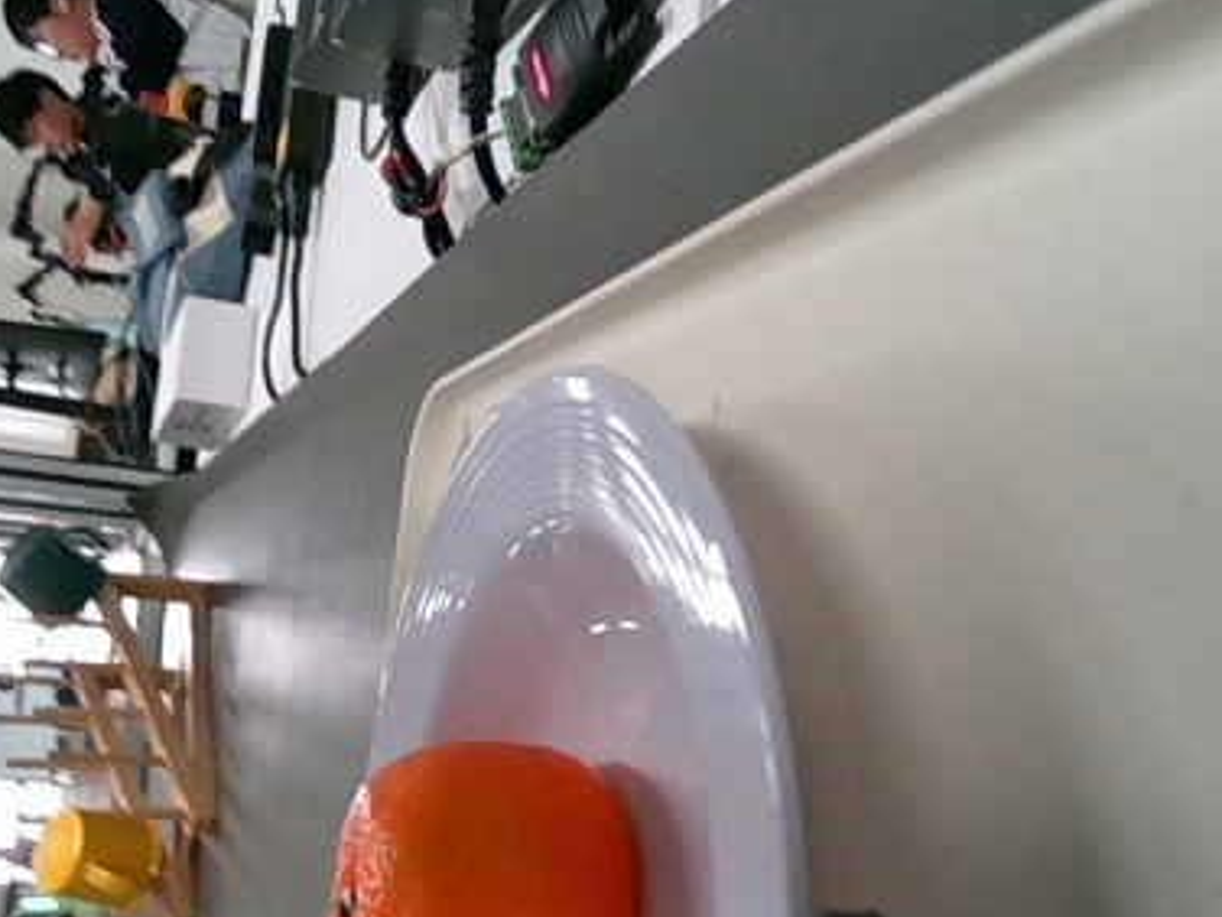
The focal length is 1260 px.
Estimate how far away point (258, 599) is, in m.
0.832
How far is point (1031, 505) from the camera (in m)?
0.174
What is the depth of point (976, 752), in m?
0.179
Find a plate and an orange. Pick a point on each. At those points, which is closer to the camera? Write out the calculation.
Plate: pixel (576, 612), depth ≈ 30.3 cm
Orange: pixel (482, 905), depth ≈ 24.1 cm
Comparison: 24.1 < 30.3
Closer to the camera: orange
